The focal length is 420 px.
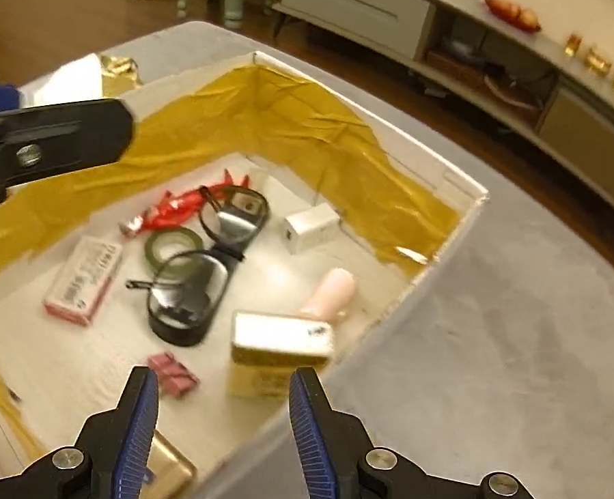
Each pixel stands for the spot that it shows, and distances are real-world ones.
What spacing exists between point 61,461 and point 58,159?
7.0 cm

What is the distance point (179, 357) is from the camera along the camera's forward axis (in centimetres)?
27.0

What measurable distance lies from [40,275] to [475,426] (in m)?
0.36

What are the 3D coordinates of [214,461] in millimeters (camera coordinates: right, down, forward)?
(-53, 131, 232)

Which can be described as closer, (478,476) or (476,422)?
(478,476)

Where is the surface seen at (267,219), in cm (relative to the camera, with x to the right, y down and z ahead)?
(-3.4, -2.6, 36.4)

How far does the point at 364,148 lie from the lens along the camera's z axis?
12.04 inches

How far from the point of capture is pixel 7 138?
0.07m

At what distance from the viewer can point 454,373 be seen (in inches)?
12.22

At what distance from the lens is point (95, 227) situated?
1.009 feet

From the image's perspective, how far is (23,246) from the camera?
0.841 feet

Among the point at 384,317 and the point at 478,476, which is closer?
the point at 384,317

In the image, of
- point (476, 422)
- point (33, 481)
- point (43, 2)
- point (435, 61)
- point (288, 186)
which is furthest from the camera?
point (43, 2)

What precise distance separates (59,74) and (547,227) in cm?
60.3

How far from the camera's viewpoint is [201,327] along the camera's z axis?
275 mm

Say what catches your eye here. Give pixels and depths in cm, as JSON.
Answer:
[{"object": "white cardboard box", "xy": [464, 186], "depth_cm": 26.5}]

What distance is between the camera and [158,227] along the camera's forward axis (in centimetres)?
32.0

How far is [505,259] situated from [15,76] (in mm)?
1718
